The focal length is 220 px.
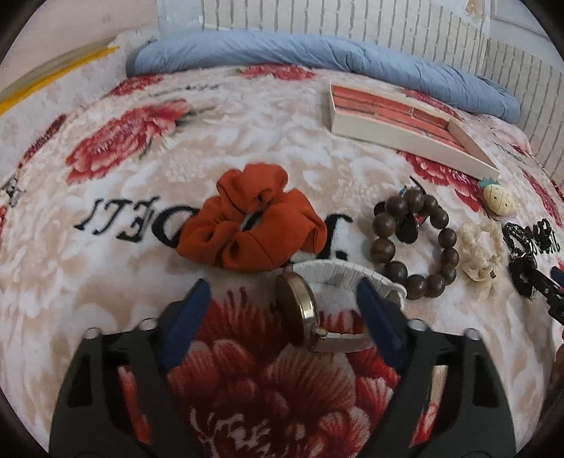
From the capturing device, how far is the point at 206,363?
100mm

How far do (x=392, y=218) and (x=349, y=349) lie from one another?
10.1 cm

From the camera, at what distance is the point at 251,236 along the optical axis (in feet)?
0.410

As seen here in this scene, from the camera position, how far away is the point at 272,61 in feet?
2.110

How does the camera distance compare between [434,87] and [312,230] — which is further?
[434,87]

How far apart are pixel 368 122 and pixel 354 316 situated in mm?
240

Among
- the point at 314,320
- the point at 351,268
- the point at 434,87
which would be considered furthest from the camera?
the point at 434,87

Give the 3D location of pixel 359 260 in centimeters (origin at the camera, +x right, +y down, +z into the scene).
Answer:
(5.8, 2.7, 15.5)

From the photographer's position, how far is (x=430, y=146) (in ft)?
0.809

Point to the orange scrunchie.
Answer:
(250,229)

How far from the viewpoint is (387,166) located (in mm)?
242

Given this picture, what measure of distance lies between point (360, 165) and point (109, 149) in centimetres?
36.6

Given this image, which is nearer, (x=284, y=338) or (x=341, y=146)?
(x=284, y=338)

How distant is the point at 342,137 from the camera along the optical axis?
0.273 meters

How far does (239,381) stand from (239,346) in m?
0.022

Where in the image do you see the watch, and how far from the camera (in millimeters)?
(300,310), 98 millimeters

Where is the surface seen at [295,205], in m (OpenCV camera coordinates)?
(0.010, -0.013, 0.149)

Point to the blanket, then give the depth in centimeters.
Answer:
(141, 282), 12.7 centimeters

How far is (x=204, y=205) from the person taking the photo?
0.161m

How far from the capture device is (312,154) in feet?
0.779
